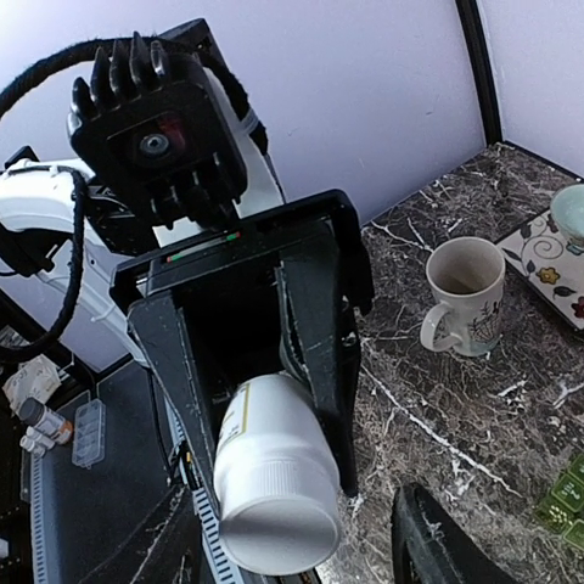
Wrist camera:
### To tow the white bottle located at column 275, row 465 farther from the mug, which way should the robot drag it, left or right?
left

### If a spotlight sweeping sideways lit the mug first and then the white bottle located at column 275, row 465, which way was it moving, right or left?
left

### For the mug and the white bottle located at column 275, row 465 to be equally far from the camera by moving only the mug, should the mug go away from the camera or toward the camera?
toward the camera

